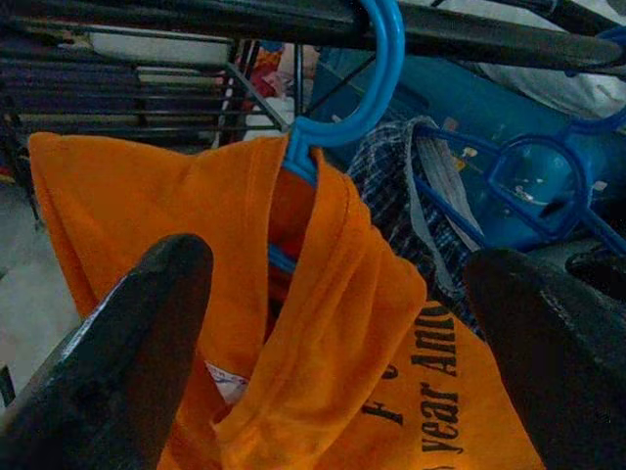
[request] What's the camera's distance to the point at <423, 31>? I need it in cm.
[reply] The depth is 15.7 centimeters.
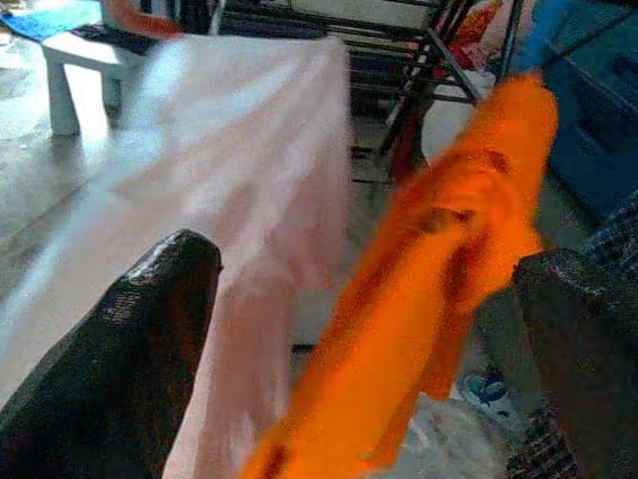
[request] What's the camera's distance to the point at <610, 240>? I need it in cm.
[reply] The depth is 58.9 centimeters.
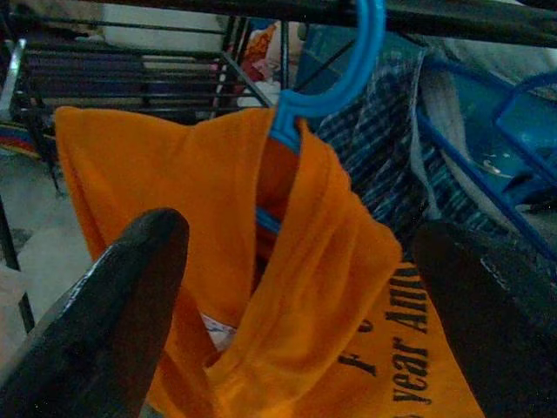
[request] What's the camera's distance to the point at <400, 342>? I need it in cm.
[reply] The depth is 20.4 centimeters.
